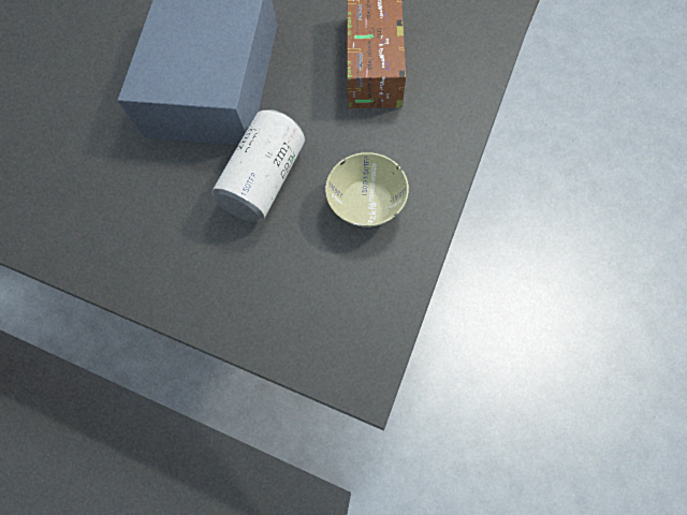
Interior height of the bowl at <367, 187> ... 34 mm
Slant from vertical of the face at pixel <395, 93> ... 0 degrees
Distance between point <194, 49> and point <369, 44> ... 216 mm
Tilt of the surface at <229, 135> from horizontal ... 90 degrees
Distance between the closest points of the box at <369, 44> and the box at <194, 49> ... 104 mm
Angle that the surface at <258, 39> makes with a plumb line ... 2 degrees
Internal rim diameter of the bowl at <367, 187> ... 91 mm
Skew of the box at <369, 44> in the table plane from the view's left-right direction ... 90 degrees
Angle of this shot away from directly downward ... 21 degrees
